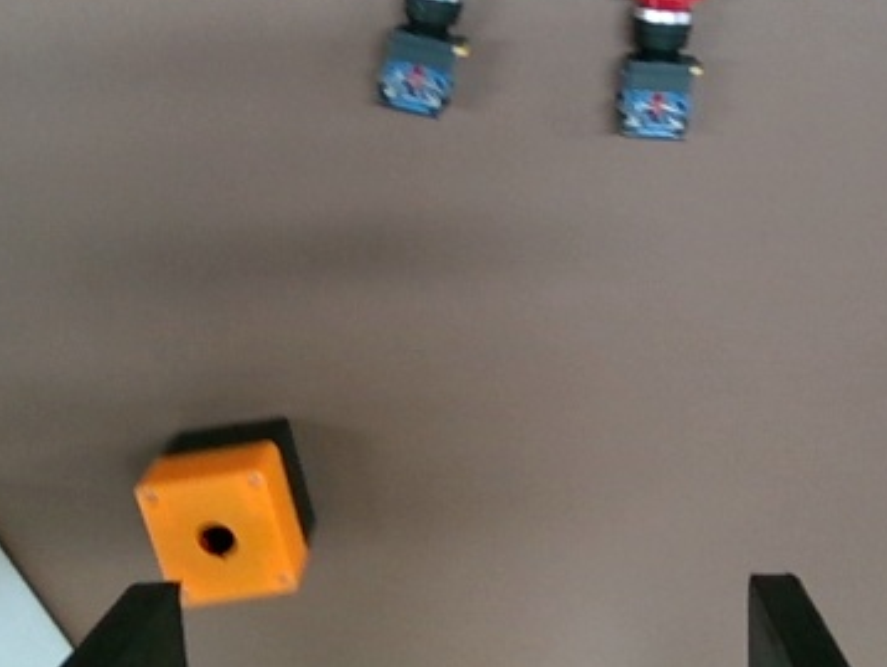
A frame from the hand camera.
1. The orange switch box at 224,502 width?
It measures about 9.1cm.
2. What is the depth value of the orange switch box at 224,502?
Roughly 52.2cm from the viewpoint.
